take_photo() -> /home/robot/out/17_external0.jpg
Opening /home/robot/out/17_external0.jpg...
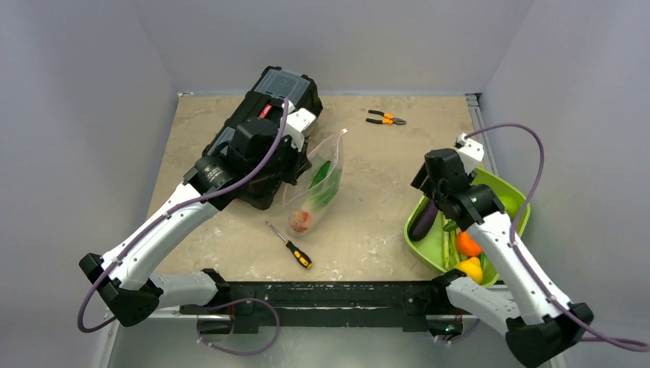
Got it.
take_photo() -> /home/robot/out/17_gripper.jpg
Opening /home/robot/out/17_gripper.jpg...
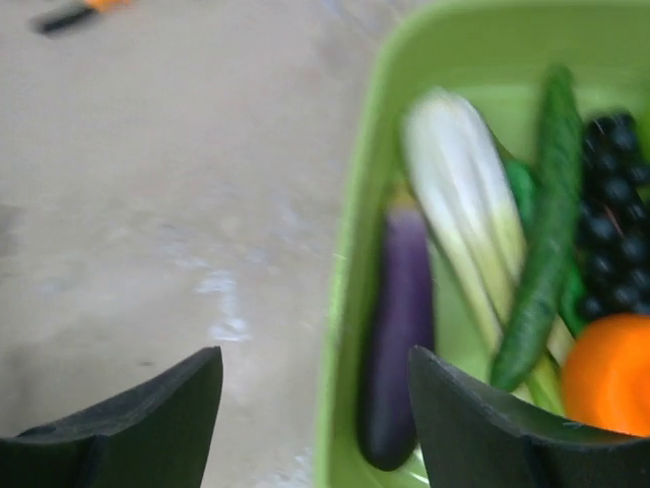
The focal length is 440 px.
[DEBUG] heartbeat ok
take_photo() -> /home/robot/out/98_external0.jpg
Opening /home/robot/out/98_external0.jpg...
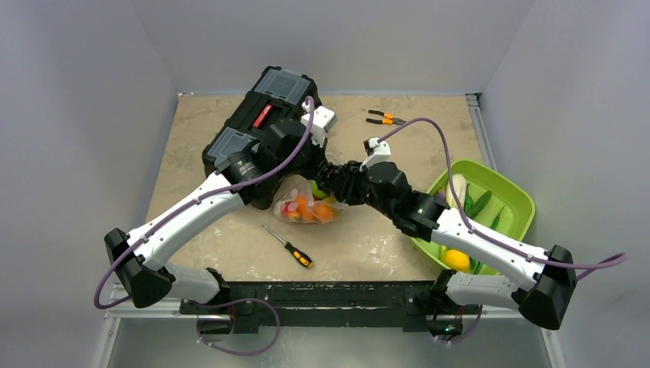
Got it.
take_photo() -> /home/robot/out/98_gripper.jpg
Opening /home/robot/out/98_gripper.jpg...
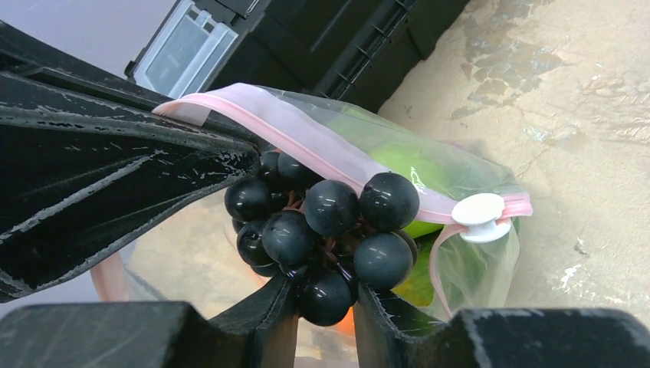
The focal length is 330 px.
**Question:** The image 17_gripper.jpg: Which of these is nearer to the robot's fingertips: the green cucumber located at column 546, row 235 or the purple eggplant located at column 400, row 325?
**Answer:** From the fingertips, the nearer of the green cucumber located at column 546, row 235 and the purple eggplant located at column 400, row 325 is the purple eggplant.

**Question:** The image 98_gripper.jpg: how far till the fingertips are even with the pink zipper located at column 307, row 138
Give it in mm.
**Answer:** Measured along the approach axis, the fingertips are short of the pink zipper located at column 307, row 138 by 9mm.

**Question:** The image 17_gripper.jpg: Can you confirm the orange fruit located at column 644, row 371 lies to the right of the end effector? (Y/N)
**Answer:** Y.

